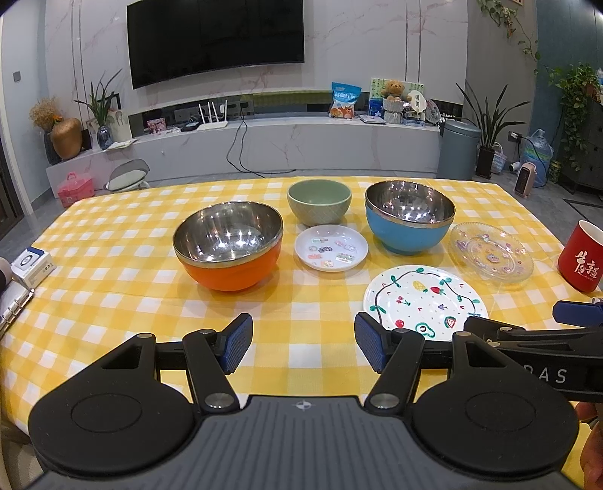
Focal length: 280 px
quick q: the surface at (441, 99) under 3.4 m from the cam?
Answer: yes
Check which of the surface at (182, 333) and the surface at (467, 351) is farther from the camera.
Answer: the surface at (182, 333)
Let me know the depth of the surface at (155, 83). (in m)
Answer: 1.49 m
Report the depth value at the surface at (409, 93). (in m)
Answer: 1.59 m
